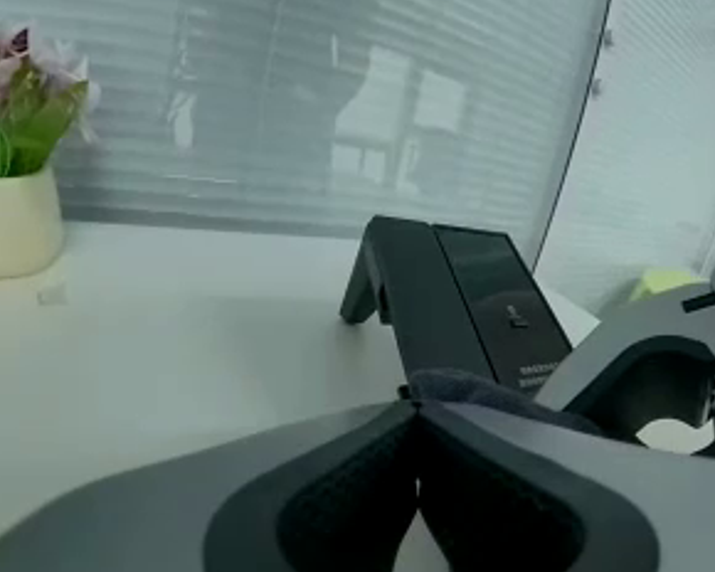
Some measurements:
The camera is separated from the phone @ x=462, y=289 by 22.2 centimetres.
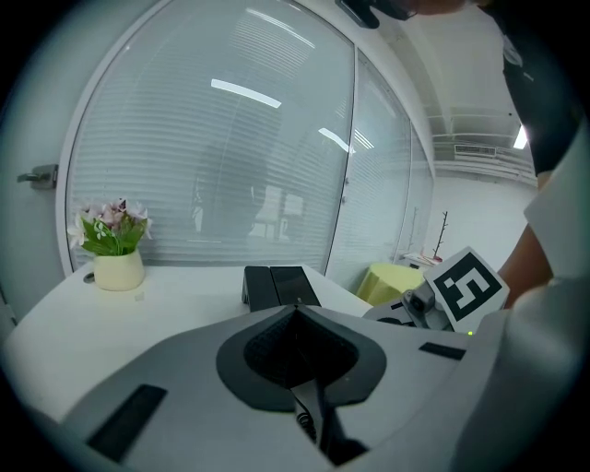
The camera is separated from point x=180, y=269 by 33.5 centimetres.
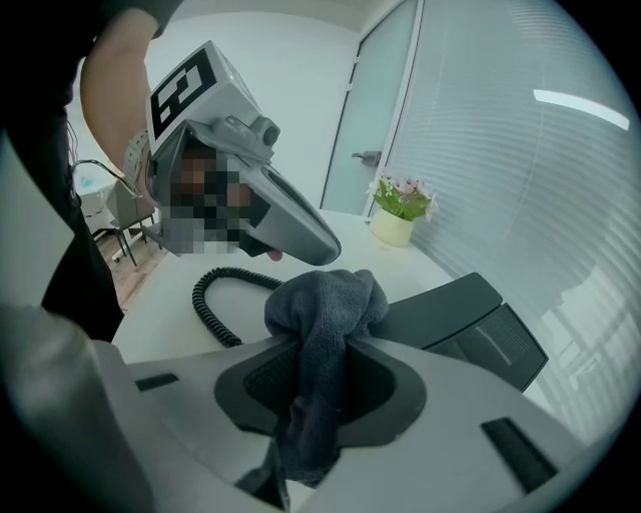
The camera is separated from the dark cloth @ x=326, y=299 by 9.6 centimetres.
